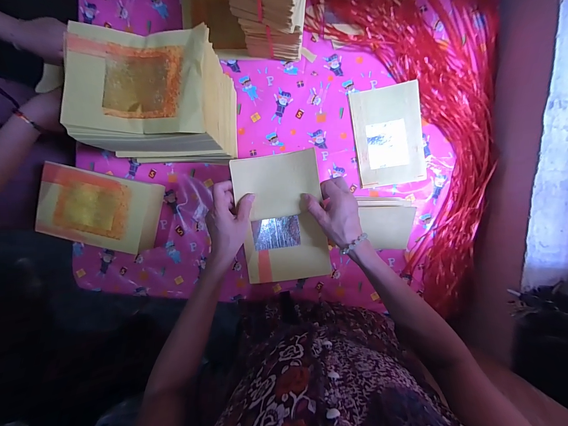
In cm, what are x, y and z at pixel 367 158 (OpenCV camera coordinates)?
(20.5, -13.3, 62.0)

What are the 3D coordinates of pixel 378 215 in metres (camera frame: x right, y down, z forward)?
(0.203, 0.006, 0.545)

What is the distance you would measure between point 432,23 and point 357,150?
33.7 cm

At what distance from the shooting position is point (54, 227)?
55.1 cm

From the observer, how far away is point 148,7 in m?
0.594

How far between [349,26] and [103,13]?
22.53 inches

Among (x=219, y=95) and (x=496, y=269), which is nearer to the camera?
(x=219, y=95)

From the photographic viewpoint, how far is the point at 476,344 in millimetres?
561

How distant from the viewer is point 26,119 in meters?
0.455

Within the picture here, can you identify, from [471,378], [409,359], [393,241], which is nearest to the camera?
[471,378]

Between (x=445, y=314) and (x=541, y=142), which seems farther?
(x=445, y=314)

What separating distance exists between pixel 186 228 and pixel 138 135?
0.268m

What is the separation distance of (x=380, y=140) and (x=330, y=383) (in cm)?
52.9

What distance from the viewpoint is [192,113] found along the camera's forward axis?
1.259ft

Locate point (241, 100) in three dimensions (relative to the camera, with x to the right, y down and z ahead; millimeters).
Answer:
(-102, -273, 616)

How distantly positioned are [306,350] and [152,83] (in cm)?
45.9

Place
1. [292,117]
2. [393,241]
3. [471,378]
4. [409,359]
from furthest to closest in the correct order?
[292,117], [393,241], [409,359], [471,378]

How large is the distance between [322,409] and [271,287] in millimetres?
408

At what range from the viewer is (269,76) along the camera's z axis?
2.001 feet

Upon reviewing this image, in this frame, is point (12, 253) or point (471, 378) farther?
point (12, 253)

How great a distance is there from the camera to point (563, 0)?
46.9 cm

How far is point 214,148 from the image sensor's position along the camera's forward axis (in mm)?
503

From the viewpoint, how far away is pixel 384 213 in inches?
21.29
